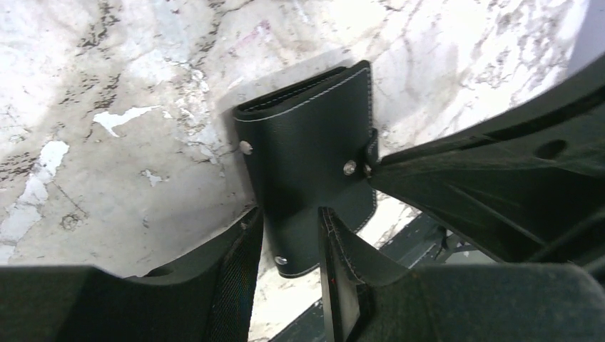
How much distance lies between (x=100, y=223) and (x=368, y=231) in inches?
7.48

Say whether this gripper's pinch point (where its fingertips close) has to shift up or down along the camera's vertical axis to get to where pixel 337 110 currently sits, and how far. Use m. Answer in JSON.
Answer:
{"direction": "up", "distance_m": 0.050}

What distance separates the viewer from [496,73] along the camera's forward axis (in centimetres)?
31.1

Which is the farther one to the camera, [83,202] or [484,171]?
[484,171]

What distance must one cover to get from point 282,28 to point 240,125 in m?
0.048

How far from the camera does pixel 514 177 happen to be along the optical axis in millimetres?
127

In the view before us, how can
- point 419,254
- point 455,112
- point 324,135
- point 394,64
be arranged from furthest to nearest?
point 419,254, point 455,112, point 394,64, point 324,135

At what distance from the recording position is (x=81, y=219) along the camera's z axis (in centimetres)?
10.9

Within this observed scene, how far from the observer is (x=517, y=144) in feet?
0.387

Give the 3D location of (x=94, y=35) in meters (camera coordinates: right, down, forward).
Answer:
(-0.064, -0.042, 0.093)

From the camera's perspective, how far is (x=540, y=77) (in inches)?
16.31

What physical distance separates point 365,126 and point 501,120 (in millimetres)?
63

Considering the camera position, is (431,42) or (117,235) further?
(431,42)

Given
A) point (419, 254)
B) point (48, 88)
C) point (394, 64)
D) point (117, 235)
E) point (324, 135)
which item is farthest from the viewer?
point (419, 254)

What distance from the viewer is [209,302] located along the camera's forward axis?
0.212 ft

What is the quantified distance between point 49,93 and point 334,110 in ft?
0.347

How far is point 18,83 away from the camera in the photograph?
0.086m

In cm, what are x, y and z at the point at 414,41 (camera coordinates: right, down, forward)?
(7.1, -8.7, 20.0)

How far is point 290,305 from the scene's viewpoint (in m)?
0.215

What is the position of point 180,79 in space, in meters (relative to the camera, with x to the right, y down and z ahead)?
(-0.046, -0.036, 0.114)

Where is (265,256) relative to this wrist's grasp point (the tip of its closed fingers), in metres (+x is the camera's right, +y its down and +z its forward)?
(-0.016, 0.029, 0.031)

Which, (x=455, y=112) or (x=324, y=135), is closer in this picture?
(x=324, y=135)

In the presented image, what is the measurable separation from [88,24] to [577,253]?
0.185 metres

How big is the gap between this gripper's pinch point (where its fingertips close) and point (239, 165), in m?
0.033

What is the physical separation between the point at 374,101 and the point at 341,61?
42 millimetres

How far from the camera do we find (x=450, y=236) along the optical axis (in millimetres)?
367

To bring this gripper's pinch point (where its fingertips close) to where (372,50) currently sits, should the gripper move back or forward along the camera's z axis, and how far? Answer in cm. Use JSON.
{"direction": "forward", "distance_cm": 2.7}
